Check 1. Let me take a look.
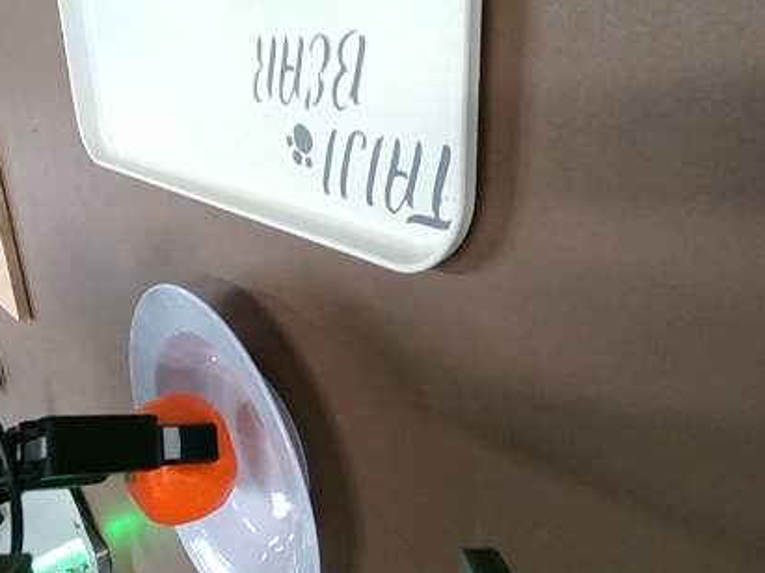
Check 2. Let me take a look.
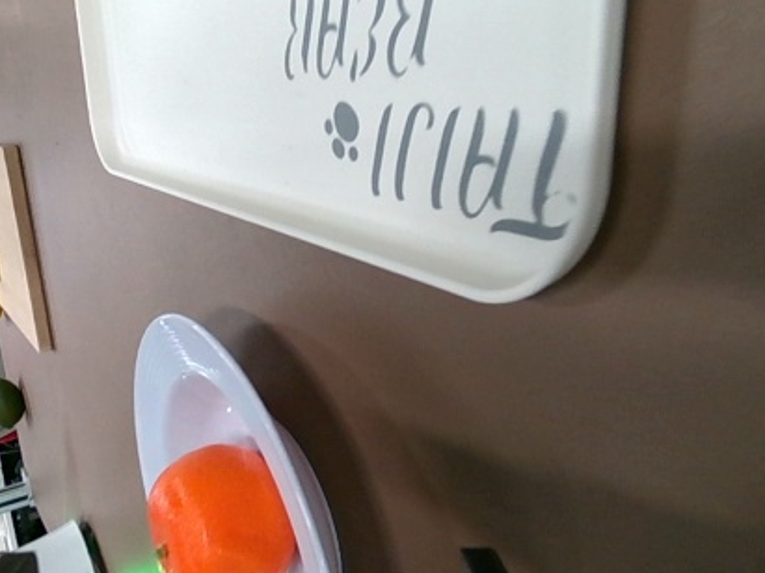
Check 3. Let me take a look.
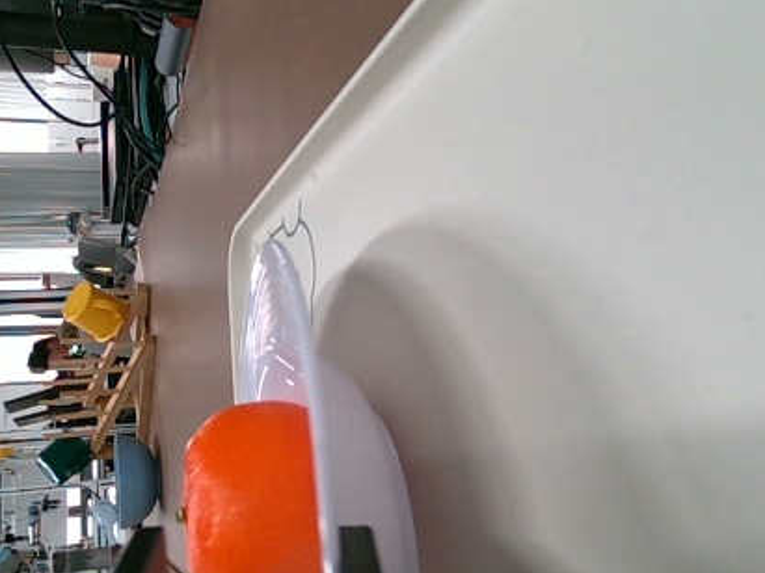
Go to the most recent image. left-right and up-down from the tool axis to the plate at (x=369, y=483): Right: 2.9 centimeters; up: 1.0 centimeters.
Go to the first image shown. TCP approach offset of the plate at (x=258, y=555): 26.6 centimeters.
